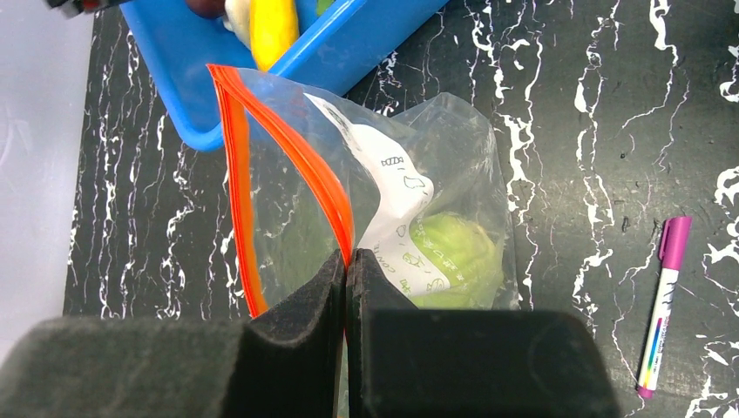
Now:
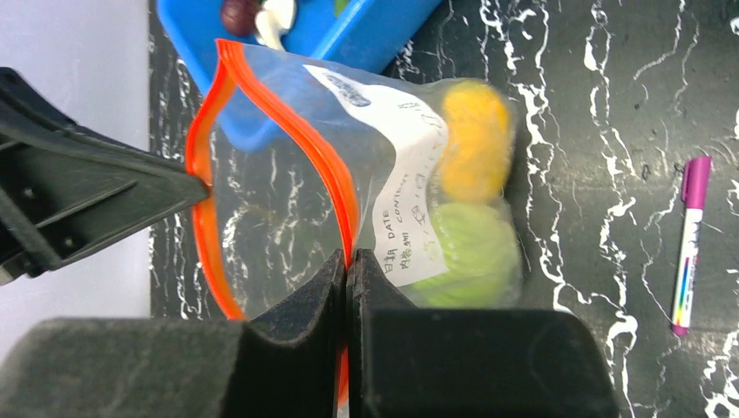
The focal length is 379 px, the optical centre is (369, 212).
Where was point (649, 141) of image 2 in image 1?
[632, 193]
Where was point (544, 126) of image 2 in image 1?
[527, 163]
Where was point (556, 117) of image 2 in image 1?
[540, 155]
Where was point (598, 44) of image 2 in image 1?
[589, 86]
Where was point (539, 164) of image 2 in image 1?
[519, 202]
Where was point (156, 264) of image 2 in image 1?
[76, 259]
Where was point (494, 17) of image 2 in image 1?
[486, 41]
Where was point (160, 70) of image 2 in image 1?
[106, 40]
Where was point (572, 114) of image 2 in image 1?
[558, 155]
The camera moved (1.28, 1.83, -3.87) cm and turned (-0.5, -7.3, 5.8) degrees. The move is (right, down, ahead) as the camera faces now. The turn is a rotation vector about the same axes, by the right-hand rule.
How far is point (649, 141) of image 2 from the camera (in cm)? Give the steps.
Match in image 1: (632, 193)
Lens distortion: small
Corrected for the turn = (632, 193) rotated by (0.5, 7.3, -5.8) degrees = (707, 156)
Parallax in x = 707 − 649 = 58 px
Pixels from centre = 707 − 369 = 338 px
Depth = (focal length × move right − pixels from centre × move ahead) ÷ parallax = (379 × 1.28 − 338 × (-3.87)) ÷ 58 = (485.12 − (-1308.06)) ÷ 58 = 1793.18 ÷ 58 = 30.9 cm
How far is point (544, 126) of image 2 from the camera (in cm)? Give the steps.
Match in image 1: (527, 163)
Lens distortion: small
Corrected for the turn = (527, 163) rotated by (0.5, 7.3, -5.8) degrees = (581, 137)
Parallax in x = 581 − 544 = 37 px
Pixels from centre = 581 − 369 = 212 px
Depth = (focal length × move right − pixels from centre × move ahead) ÷ parallax = (379 × 1.28 − 212 × (-3.87)) ÷ 37 = (485.12 − (-820.44)) ÷ 37 = 1305.56 ÷ 37 = 35.3 cm
